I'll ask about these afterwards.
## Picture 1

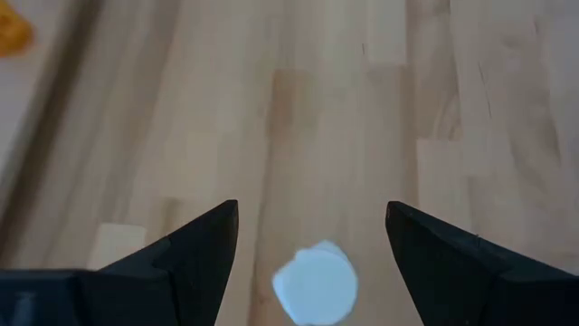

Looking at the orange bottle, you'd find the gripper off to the right in this shot.
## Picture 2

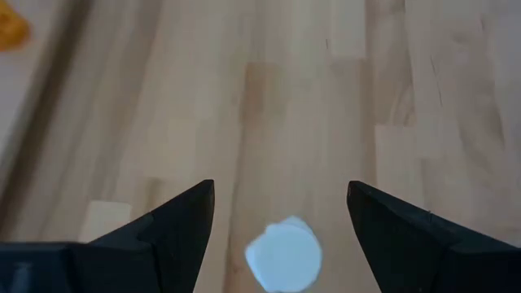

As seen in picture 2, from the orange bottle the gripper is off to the right.
